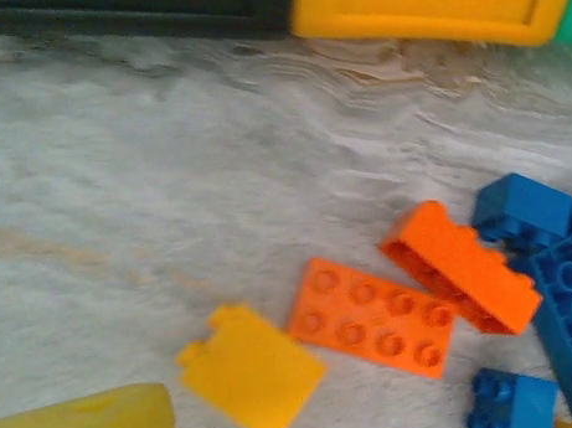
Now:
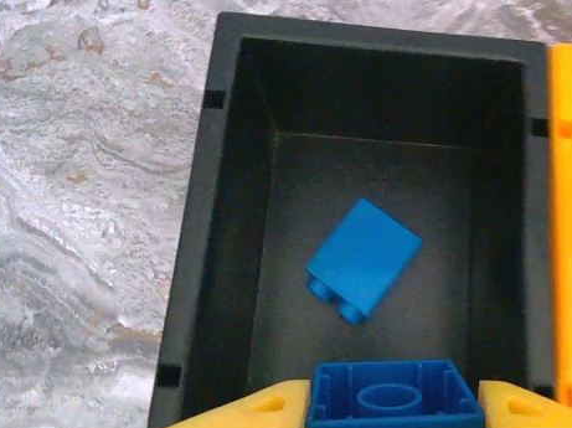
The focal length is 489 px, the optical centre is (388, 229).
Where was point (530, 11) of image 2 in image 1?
out of view
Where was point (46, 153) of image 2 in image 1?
out of view
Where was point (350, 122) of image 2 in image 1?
out of view
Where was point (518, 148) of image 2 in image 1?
out of view
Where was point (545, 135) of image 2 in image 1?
out of view
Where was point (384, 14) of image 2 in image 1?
out of view
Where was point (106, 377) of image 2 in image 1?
out of view
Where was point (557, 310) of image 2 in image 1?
out of view
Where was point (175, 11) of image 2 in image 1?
out of view
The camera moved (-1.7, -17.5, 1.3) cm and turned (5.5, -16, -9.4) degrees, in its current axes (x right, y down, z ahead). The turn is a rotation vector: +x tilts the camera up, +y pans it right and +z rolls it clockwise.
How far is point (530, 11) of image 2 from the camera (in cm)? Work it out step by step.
Match in image 1: out of view, so can't triangulate
Estimated depth: about 27.2 cm
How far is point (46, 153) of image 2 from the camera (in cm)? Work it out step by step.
Match in image 1: out of view, so can't triangulate
Estimated depth: about 23.4 cm
